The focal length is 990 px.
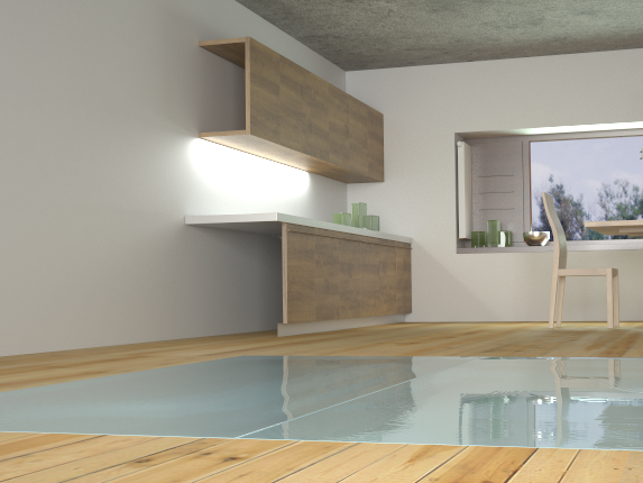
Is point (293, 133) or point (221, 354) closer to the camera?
point (221, 354)

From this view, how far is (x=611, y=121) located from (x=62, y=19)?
17.3ft

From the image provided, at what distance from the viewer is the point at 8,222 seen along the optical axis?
4942 millimetres

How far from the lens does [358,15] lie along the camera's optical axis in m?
7.80

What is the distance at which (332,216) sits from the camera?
30.5 ft

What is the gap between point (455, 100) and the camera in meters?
9.38

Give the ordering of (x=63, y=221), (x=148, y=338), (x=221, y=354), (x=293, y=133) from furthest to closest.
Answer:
(x=293, y=133), (x=148, y=338), (x=63, y=221), (x=221, y=354)

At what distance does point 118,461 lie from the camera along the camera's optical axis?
5.58 ft

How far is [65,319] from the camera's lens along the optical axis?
5354 mm

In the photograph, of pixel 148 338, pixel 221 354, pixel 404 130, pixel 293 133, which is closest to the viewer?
pixel 221 354

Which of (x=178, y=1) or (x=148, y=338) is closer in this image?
(x=148, y=338)

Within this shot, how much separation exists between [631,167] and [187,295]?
4695 millimetres

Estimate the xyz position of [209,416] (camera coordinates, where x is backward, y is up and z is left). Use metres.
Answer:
(-2.30, -0.40, 0.26)

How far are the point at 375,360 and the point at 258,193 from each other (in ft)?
12.4

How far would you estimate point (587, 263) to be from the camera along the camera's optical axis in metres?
8.87

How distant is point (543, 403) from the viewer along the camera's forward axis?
2.40m

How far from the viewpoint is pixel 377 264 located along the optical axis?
8437mm

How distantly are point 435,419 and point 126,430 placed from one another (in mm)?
653

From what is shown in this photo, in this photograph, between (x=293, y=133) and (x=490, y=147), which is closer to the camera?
(x=293, y=133)

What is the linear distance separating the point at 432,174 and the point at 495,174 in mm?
650

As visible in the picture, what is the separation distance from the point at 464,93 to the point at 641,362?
5940 millimetres

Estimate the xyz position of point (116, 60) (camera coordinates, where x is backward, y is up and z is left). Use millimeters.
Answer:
(-5893, 1050, 1185)

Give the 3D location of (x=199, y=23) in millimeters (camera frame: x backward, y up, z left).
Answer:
(-6887, 1487, 828)
